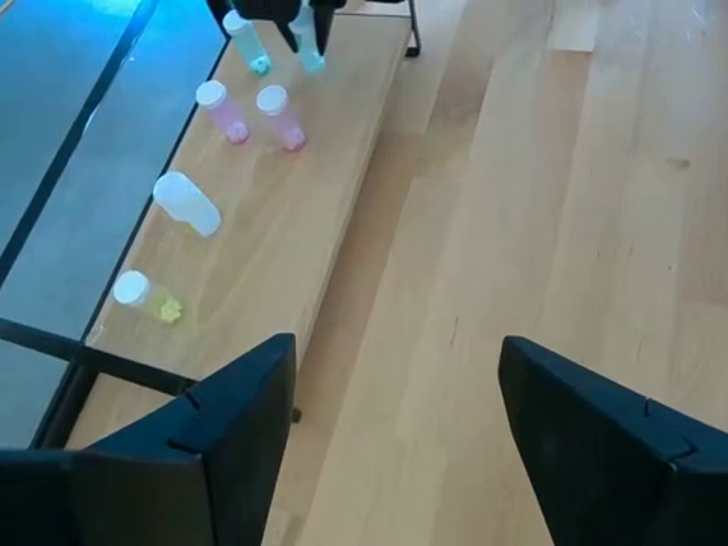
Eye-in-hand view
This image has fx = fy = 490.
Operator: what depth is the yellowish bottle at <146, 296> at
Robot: 37.2 centimeters
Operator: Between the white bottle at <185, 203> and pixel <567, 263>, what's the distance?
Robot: 32.3 centimeters
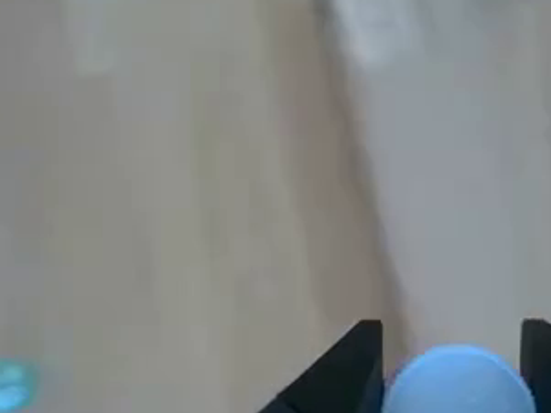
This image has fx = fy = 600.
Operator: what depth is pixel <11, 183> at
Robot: 31.2 centimeters
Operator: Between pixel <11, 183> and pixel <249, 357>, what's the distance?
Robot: 14.5 centimeters
